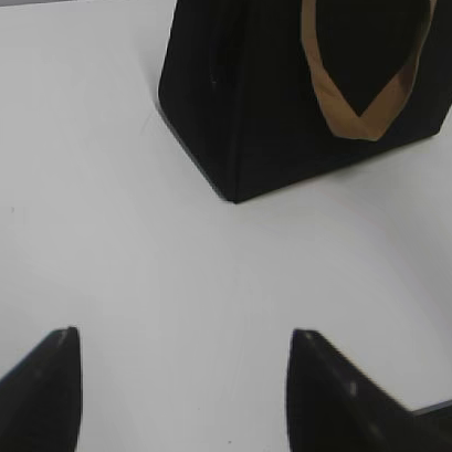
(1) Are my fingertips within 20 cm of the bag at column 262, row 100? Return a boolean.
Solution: false
